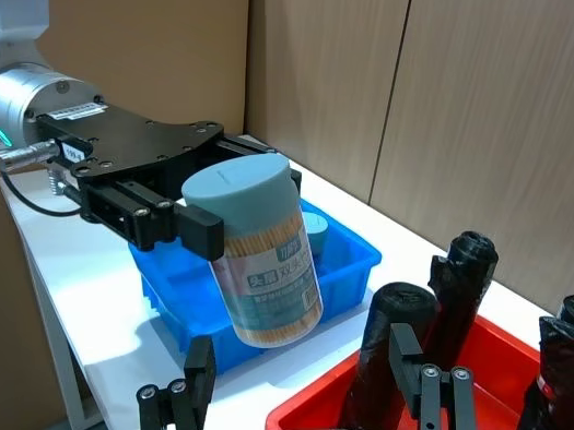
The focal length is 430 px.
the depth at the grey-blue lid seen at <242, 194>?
16.7 centimeters
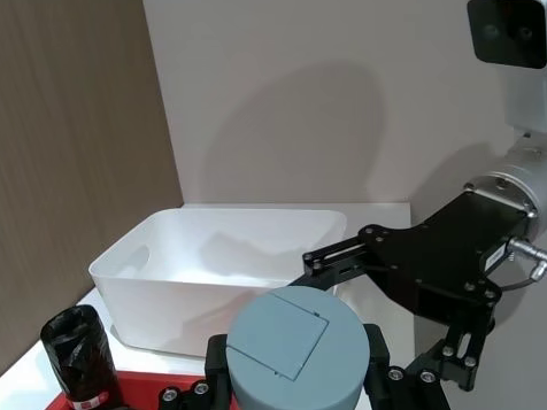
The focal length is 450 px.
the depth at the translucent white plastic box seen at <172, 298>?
50.9 centimeters
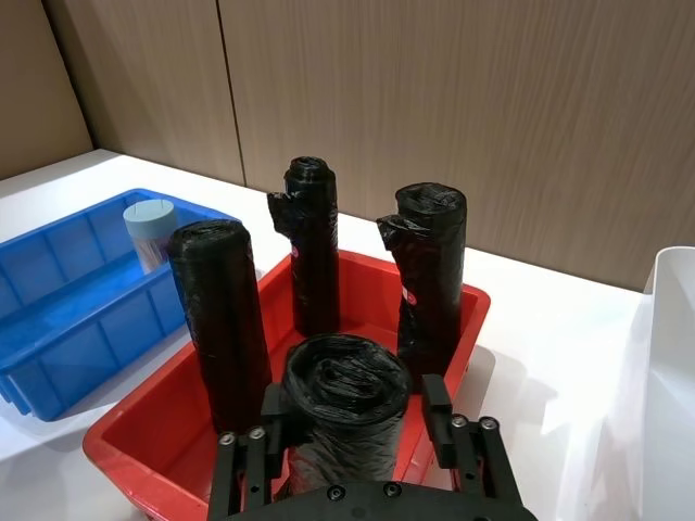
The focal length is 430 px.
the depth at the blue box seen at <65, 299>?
44.1 centimeters
